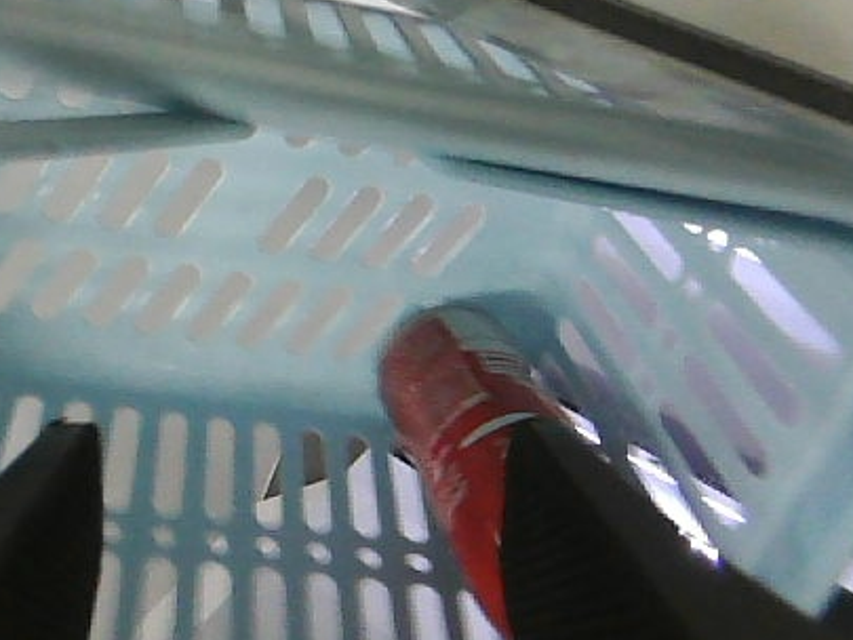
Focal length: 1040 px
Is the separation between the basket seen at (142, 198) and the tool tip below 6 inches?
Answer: no
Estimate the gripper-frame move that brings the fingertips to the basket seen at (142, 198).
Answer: left by 2.0 inches, down by 1.5 inches, forward by 8.4 inches
